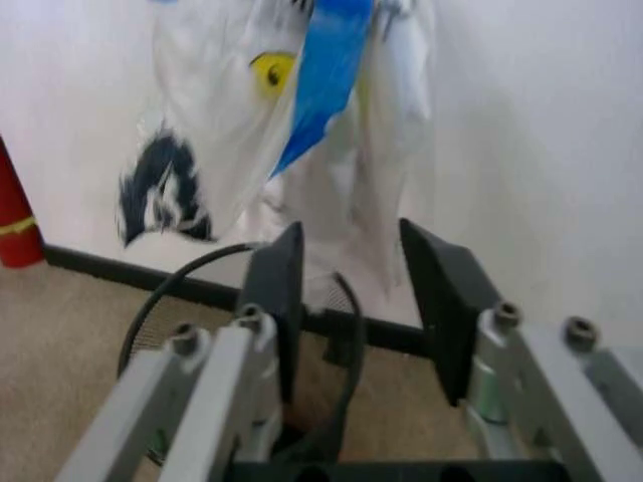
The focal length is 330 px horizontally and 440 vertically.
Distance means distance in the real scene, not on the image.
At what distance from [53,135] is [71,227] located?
18.7 centimetres

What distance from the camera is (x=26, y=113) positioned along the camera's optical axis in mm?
697

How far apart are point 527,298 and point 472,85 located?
0.875 ft

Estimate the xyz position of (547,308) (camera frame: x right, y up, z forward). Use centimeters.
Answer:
(36.0, -7.6, 50.7)

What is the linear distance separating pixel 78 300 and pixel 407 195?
31.56 inches

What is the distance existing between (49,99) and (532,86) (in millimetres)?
858

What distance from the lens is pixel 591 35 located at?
37.6 centimetres

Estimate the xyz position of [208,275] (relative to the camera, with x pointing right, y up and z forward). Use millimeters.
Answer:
(-235, -52, 704)

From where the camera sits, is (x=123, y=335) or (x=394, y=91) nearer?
(x=394, y=91)

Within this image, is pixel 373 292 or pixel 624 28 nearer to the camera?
pixel 624 28

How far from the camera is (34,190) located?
79.6 centimetres

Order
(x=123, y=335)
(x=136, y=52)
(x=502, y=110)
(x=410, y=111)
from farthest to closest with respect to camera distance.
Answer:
(x=123, y=335) → (x=136, y=52) → (x=502, y=110) → (x=410, y=111)

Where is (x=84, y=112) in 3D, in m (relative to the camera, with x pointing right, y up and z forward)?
(-0.463, 0.195, 0.644)

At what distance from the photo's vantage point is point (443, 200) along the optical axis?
0.487 m

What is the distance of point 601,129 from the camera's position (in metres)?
0.406

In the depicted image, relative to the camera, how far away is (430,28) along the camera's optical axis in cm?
34.2

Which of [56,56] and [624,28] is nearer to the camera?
[624,28]

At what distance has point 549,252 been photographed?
0.476 meters

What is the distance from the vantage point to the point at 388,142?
13.71 inches

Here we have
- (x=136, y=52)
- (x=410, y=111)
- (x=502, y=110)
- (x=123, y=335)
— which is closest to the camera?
(x=410, y=111)

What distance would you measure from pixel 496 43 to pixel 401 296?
311 mm

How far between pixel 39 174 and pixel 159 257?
1.093 ft

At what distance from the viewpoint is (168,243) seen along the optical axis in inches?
28.02
